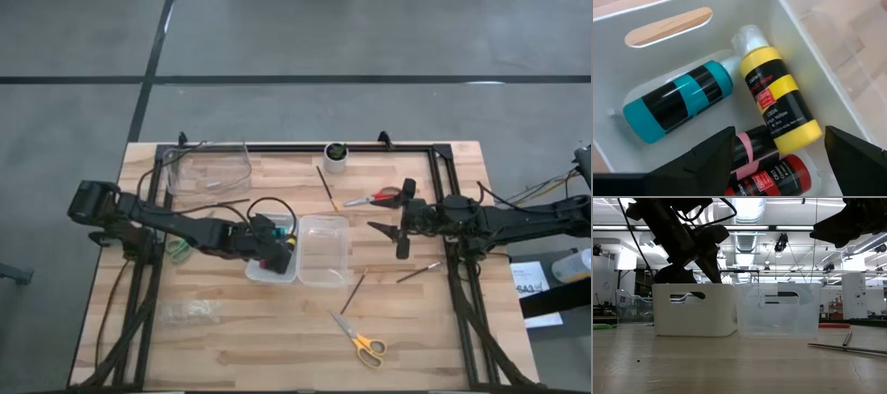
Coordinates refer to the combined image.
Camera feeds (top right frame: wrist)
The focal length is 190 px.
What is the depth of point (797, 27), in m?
0.133
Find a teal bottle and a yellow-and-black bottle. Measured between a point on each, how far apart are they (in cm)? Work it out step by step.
Teal bottle: pixel (678, 101), depth ≈ 13.1 cm
Yellow-and-black bottle: pixel (776, 98), depth ≈ 13.2 cm
Offset in the image plane ≈ 6.8 cm
Depth offset = 13.2 - 13.1 = 0.1 cm
Straight-line distance = √(offset in the image plane² + depth offset²) = √(6.8² + 0.1²) = 6.8 cm
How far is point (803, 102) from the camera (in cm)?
13.6
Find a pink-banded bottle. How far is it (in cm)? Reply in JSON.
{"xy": [750, 143], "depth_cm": 14.5}
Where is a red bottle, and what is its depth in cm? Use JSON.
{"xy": [774, 180], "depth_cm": 14.8}
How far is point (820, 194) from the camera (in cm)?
18.1
